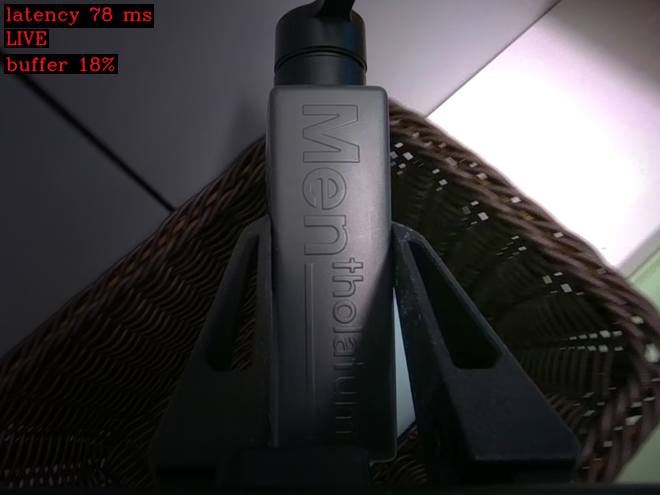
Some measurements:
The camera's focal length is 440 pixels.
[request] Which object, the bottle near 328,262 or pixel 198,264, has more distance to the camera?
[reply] I think pixel 198,264.
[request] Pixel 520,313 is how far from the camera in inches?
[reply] Roughly 9.0 inches from the viewpoint.
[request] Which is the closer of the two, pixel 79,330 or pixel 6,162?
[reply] Should be pixel 6,162.
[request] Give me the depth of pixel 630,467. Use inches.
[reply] Approximately 9.6 inches.
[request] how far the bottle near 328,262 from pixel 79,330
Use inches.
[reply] Just about 6.0 inches.
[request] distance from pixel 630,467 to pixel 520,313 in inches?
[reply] Just about 4.2 inches.
